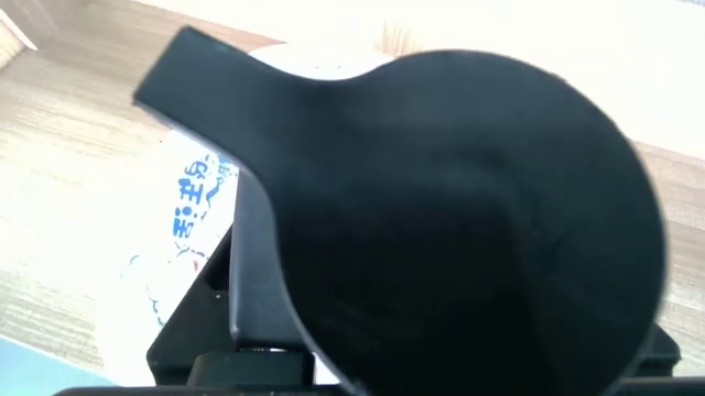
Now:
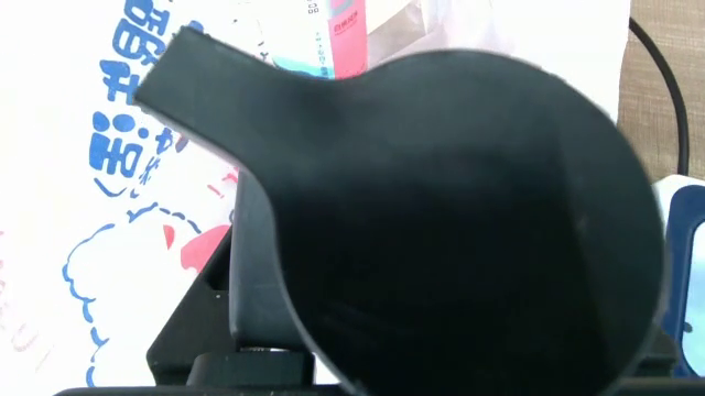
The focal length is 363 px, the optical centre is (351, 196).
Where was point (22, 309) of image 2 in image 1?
[133, 304]
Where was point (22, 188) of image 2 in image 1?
[143, 246]
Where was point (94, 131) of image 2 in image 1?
[174, 216]
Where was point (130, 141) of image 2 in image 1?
[189, 221]
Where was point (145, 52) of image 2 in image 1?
[199, 172]
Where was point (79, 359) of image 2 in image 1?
[153, 332]
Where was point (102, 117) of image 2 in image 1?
[178, 209]
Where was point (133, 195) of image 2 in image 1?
[185, 246]
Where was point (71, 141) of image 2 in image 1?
[164, 222]
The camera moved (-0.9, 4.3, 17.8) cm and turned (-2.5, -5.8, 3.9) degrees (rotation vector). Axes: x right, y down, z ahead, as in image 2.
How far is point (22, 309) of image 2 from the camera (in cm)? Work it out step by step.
In image 1: (133, 304)
Lens distortion: small
Corrected for the turn = (133, 304) rotated by (2.5, 5.8, -3.9) degrees = (189, 294)
Disparity in x = 189 − 22 = 167 px
Pixels from centre = 189 − 351 = -162 px
Depth = (focal length × move right − pixels from centre × move ahead) ÷ disparity = (363 × (-0.9) − (-162) × 17.8) ÷ 167 = (-326.7 − (-2883.6)) ÷ 167 = 2556.9 ÷ 167 = 15.3 cm
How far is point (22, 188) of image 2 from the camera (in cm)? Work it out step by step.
In image 1: (143, 246)
Lens distortion: small
Corrected for the turn = (143, 246) rotated by (2.5, 5.8, -3.9) degrees = (193, 240)
Disparity in x = 193 − 22 = 171 px
Pixels from centre = 193 − 351 = -158 px
Depth = (focal length × move right − pixels from centre × move ahead) ÷ disparity = (363 × (-0.9) − (-158) × 17.8) ÷ 171 = (-326.7 − (-2812.4)) ÷ 171 = 2485.7 ÷ 171 = 14.5 cm
